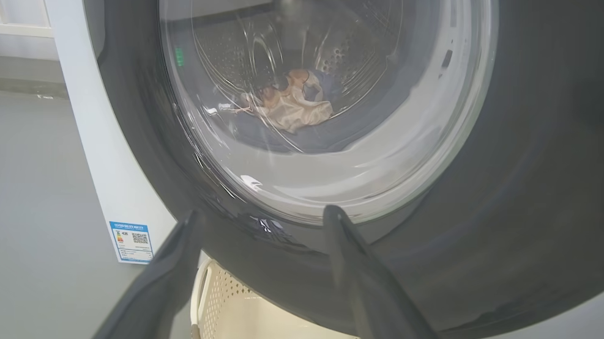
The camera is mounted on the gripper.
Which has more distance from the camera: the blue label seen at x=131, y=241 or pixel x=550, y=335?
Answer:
Pixel x=550, y=335
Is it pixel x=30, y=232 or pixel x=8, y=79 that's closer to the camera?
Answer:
Pixel x=30, y=232
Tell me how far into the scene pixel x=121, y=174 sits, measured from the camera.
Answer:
17.5 inches
